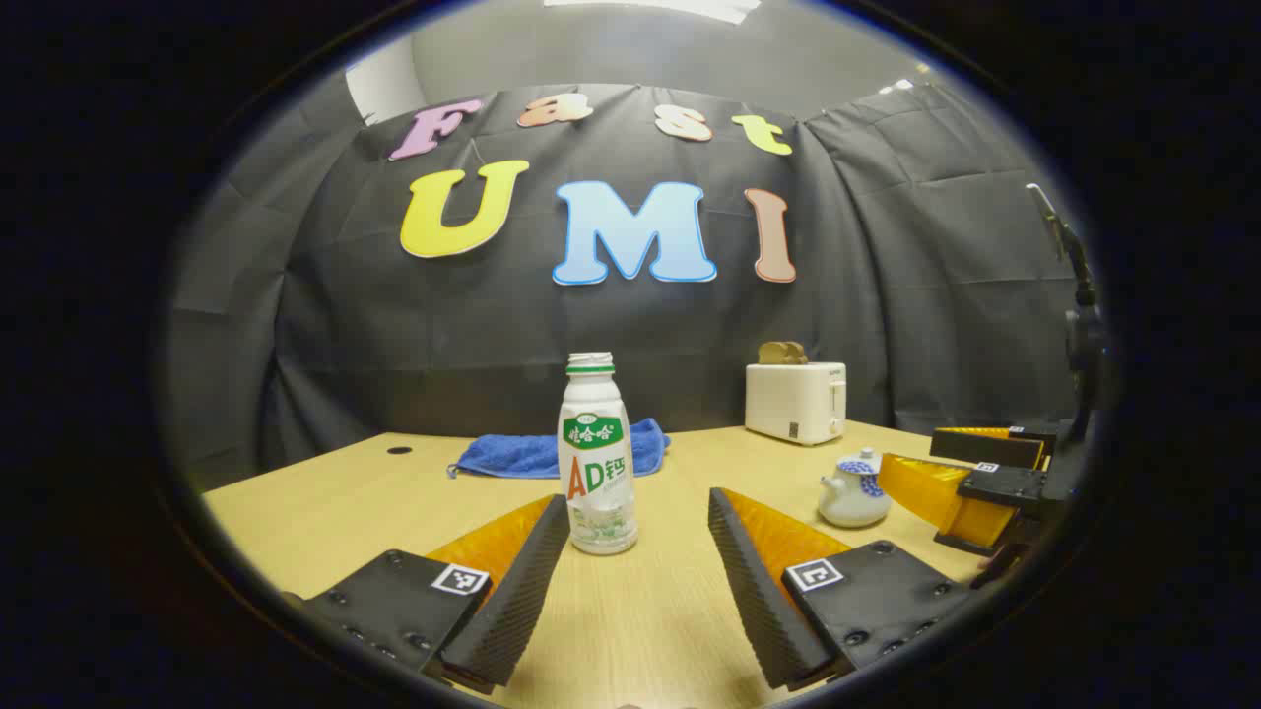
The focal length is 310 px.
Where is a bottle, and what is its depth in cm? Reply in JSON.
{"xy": [593, 429], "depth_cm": 22.8}
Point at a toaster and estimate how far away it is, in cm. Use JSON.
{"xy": [794, 392], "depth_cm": 51.7}
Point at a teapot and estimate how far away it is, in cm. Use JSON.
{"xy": [855, 503], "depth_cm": 20.4}
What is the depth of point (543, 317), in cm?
62.8
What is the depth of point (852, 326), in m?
0.704
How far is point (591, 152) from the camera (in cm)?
64.8
